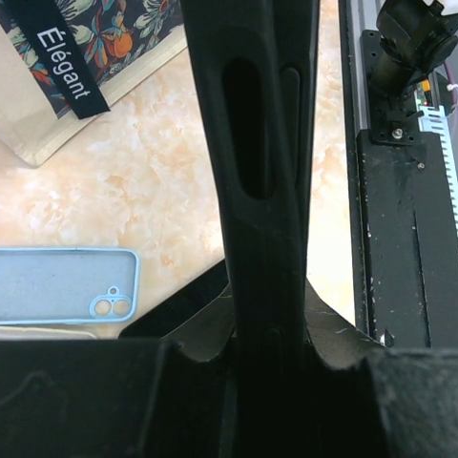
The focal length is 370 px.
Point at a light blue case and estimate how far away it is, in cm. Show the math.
Location: (26, 285)
Endpoints: (54, 247), (54, 322)
Apparent size = 322 - 247 = 75 px
Physical size: about 7.7 cm
Depth = focal length * physical size / apparent size = 370 * 7.7 / 75 = 38.0 cm
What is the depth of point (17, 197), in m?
0.401
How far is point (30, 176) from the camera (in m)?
0.411
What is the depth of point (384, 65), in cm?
48.1
